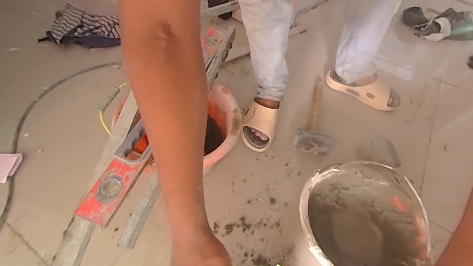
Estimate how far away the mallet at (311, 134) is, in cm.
72.6
